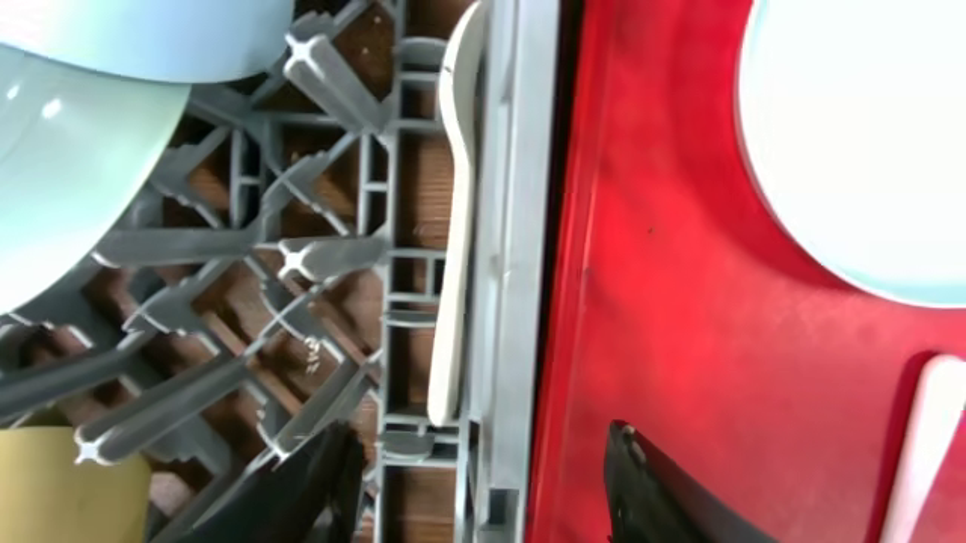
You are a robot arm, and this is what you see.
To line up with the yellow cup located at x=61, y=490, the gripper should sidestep left.
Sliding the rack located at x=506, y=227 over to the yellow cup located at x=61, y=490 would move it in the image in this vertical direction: down.
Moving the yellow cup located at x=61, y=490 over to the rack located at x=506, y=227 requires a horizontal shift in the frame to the right.
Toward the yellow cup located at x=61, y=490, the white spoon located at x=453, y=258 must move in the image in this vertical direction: down.
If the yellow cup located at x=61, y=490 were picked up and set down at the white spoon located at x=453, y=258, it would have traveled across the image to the right.
